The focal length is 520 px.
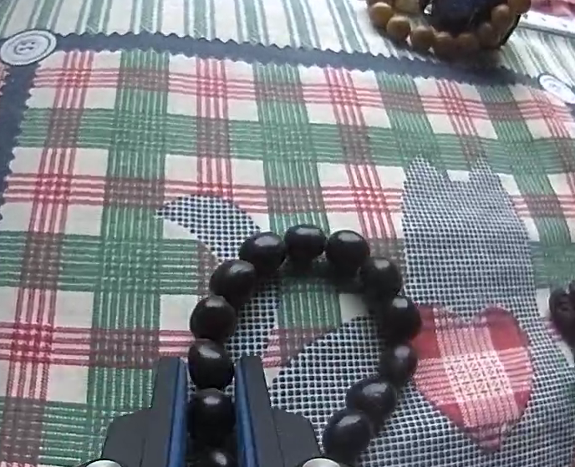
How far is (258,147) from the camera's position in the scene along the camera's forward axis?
167mm

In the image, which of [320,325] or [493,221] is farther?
[493,221]

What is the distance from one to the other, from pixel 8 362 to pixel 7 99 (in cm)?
9.4

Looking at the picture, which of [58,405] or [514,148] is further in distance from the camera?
[514,148]

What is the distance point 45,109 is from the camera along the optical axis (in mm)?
155

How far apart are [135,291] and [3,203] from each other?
4.9 cm

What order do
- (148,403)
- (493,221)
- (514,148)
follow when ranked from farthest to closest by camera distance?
(514,148) → (493,221) → (148,403)

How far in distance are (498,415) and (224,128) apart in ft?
0.41

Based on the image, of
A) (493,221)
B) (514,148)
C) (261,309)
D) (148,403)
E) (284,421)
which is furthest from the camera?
(514,148)

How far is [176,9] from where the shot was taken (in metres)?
0.20

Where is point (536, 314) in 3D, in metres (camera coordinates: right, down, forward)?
(0.082, 0.025, 0.153)

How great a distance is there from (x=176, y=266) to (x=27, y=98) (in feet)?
0.27

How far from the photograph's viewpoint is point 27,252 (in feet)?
0.42

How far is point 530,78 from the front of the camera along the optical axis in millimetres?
221

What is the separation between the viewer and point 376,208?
16.2 cm

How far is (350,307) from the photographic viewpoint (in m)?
0.14

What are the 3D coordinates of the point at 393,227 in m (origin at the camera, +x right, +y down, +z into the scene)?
(0.033, -0.002, 0.159)

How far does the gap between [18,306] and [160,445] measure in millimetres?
65

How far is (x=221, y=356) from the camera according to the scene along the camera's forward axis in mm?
120

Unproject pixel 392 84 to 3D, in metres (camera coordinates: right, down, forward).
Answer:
(0.043, -0.059, 0.197)

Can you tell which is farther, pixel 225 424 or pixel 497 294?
pixel 497 294

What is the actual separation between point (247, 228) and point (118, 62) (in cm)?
8.1

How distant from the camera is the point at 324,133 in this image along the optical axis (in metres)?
0.18
